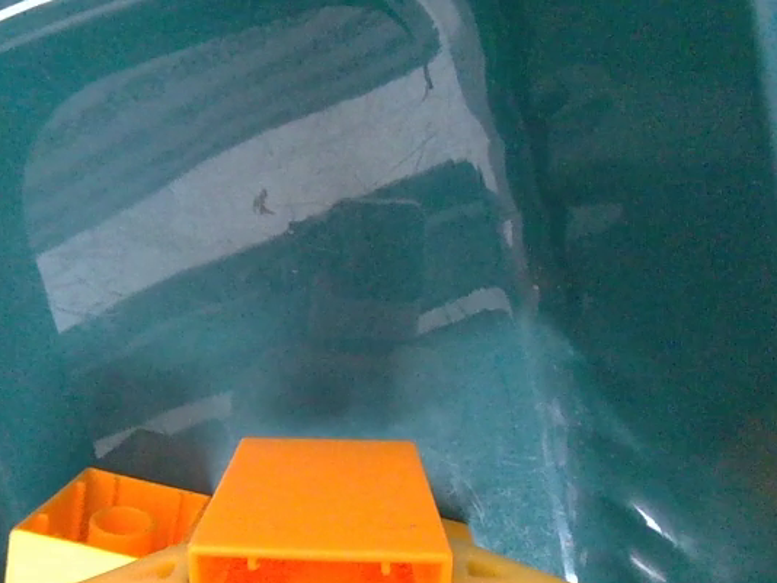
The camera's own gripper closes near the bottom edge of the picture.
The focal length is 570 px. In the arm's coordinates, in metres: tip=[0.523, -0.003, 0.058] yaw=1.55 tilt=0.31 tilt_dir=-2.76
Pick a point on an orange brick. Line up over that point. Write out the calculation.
Orange brick: at (317, 582)
Spot straight below the gripper: (321, 571)
Offset right in the picture ≈ 0.002 m
Offset up in the picture ≈ 0.007 m
Picture right, in the arm's axes = (cos(yaw), sin(yaw)) = (cos(1.55), sin(1.55)) = (0.021, 1.000)
Picture up, in the arm's axes = (-sin(yaw), cos(yaw)) = (-1.000, 0.021)
Move = offset right × picture right + offset up × picture up = 0.002 × (0.021, 1.000) + 0.007 × (-1.000, 0.021) = (-0.007, 0.002) m
Target = tip + move = (0.523, -0.003) + (-0.007, 0.002) = (0.516, -0.001) m
Length of the move = √((-0.007)² + 0.002²) = 0.007 m
Lined up already (within 0.02 m)? 0.007 < 0.02, so yes
